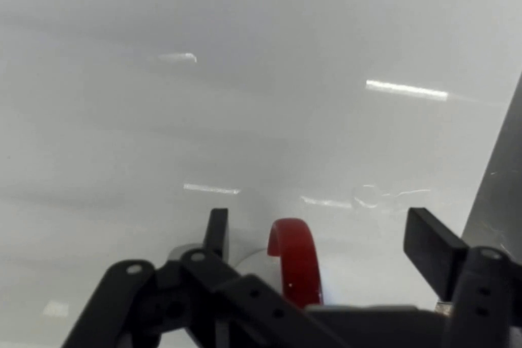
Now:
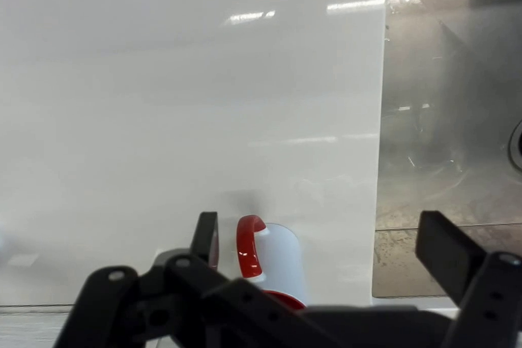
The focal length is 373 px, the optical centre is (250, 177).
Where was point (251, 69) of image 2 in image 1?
out of view
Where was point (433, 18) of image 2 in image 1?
hidden
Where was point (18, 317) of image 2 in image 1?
out of view
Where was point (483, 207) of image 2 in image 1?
hidden
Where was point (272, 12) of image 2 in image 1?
out of view
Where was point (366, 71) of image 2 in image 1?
[509, 31]
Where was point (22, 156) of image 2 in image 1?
out of view
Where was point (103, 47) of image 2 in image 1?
out of view
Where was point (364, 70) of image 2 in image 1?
[507, 28]
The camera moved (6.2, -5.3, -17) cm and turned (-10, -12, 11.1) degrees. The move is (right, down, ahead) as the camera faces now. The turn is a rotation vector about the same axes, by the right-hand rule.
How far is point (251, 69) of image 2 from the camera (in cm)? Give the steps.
In image 1: out of view, so can't triangulate
Estimated depth: about 33.6 cm
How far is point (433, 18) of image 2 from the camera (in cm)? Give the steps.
In image 1: hidden, so can't triangulate
Estimated depth: about 45.5 cm
